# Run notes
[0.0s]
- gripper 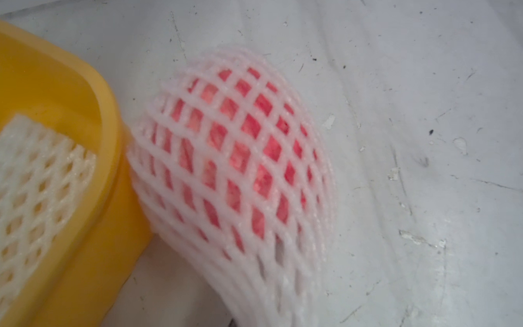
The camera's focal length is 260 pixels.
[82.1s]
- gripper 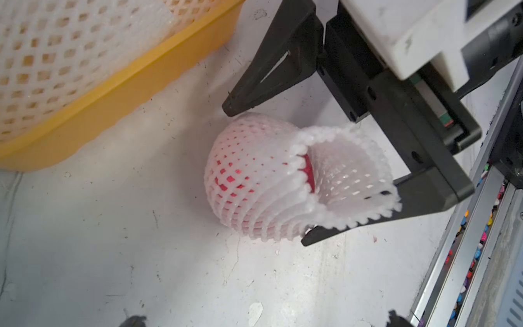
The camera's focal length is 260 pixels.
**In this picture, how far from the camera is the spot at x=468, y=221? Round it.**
28 centimeters

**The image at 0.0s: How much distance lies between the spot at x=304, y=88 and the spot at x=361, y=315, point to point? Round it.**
13 centimeters

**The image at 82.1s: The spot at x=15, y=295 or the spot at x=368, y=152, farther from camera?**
the spot at x=15, y=295

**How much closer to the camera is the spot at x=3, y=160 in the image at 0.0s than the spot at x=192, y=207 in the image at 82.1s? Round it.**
9 centimeters

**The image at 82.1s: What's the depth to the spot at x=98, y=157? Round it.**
20 centimeters

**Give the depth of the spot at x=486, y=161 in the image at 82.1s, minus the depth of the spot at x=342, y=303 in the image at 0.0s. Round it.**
18 centimeters

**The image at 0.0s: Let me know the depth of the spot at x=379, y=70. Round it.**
17 centimeters

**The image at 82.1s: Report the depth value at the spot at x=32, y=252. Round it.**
18 centimeters

